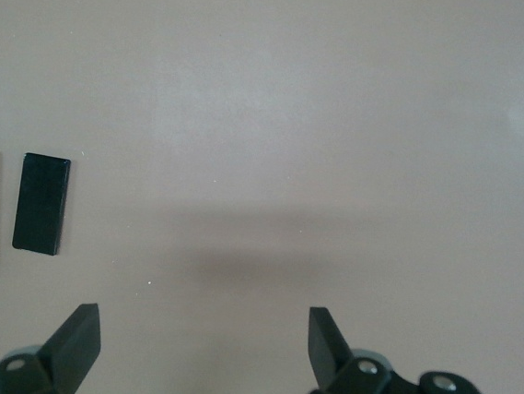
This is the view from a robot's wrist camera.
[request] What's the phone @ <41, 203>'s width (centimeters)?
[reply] about 7.6 cm
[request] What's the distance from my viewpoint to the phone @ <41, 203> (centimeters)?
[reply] about 56.7 cm
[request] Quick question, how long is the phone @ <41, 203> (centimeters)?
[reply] about 15.7 cm
